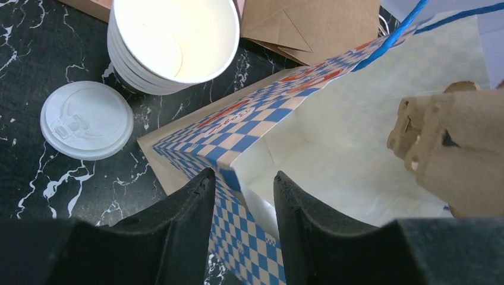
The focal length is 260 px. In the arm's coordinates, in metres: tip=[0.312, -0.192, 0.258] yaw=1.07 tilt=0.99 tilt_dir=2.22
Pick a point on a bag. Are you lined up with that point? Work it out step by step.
Bag: pixel (287, 133)
Where the gripper would land if lowered vertically: (152, 155)
Offset right in the picture ≈ 0.209 m
Offset up in the picture ≈ 0.035 m
Picture right, in the arm's axes = (cos(yaw), sin(yaw)) = (cos(1.07), sin(1.07)) = (0.480, 0.877)
Picture up, in the arm's axes = (-sin(yaw), cos(yaw)) = (-0.877, 0.480)
Move = offset right × picture right + offset up × picture up = 0.209 × (0.480, 0.877) + 0.035 × (-0.877, 0.480) = (0.070, 0.200) m
Target = tip + move = (0.312, -0.192) + (0.070, 0.200) = (0.382, 0.008) m
Distance to move = √(0.070² + 0.200²) = 0.212 m
Lined up (within 0.02 m)? 0.212 ≥ 0.02, so no
